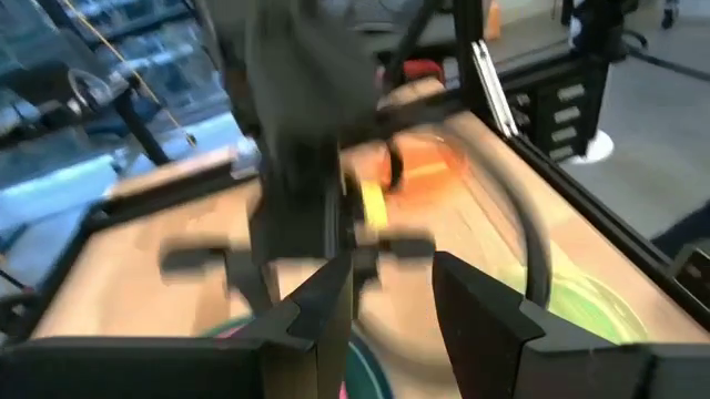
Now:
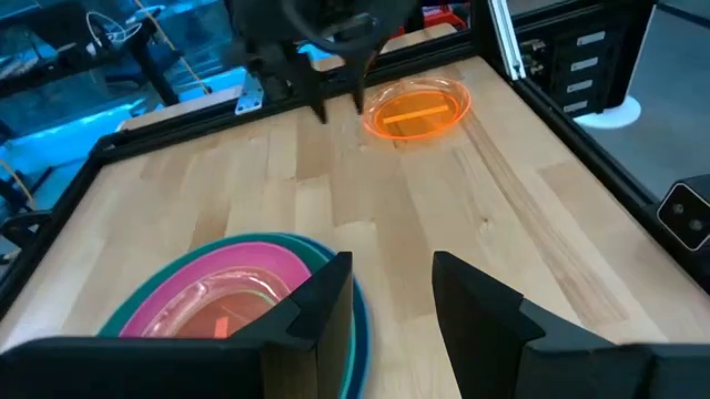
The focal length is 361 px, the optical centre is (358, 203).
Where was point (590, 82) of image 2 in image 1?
[574, 132]
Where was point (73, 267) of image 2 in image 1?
hidden
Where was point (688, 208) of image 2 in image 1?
[705, 273]
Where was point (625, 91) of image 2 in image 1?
[595, 128]
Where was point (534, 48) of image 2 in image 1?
[520, 102]
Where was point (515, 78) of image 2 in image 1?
[508, 134]
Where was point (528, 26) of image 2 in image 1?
[513, 82]
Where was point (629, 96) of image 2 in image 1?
[600, 131]
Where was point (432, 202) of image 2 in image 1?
hidden
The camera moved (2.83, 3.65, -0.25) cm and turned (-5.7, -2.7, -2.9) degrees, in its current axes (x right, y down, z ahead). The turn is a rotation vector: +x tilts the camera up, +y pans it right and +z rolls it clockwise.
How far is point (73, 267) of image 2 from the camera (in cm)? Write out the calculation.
Same point in image 1: hidden, so can't triangulate
Estimated depth: about 47.1 cm
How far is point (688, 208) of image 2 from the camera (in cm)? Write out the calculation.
Same point in image 1: (705, 273)
Lens distortion: small
Corrected for the turn = (705, 273) rotated by (5.7, 2.7, 2.9) degrees = (730, 257)
Shift in y = 257 - 208 = 49 px
Pixels from centre = 257 - 203 = 54 px
Depth = (focal length * move down - pixels from centre * move ahead) / shift = (361 * 3.65 - 54 * (-0.25)) / 49 = (1317.65 - (-13.5)) / 49 = 1331.15 / 49 = 27.2 cm
